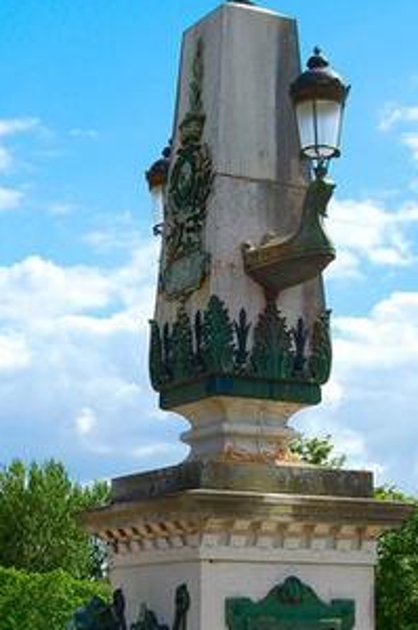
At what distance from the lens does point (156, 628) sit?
10.3 metres

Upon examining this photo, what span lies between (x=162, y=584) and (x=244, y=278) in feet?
7.89

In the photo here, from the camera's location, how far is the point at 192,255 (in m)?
11.3

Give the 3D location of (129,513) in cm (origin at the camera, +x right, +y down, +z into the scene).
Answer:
(-60, 149, 1061)

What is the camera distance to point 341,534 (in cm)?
1062

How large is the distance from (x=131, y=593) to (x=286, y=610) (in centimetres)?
135

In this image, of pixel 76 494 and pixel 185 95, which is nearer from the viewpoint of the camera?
pixel 185 95

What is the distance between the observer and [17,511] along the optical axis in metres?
54.8

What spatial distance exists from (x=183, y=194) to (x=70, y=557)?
42944 mm

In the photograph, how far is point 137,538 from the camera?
10766 millimetres

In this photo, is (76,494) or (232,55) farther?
(76,494)

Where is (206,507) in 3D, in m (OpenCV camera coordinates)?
(-0.01, 1.34, 9.90)

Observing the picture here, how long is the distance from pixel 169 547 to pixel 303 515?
3.33 ft

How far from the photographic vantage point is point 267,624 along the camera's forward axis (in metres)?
10.1

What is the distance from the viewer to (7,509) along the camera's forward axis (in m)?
54.9

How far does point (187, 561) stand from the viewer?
10112 mm

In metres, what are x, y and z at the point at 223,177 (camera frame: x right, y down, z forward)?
(0.11, -1.06, 11.05)

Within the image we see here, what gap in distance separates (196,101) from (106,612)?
13.5 ft

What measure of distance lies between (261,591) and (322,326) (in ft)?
7.26

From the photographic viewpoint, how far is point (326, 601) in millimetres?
10508

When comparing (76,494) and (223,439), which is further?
(76,494)
